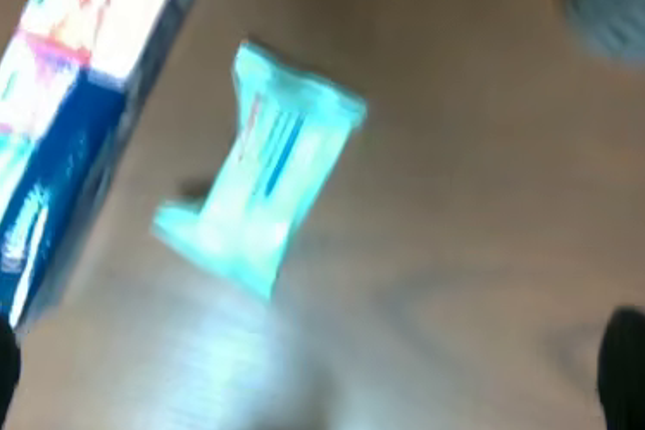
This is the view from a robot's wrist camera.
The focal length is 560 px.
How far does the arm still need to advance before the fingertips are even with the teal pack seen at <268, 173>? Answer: About 217 mm
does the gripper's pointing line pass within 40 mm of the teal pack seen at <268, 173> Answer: No
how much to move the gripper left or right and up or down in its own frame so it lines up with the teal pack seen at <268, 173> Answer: Left 6 mm, down 86 mm
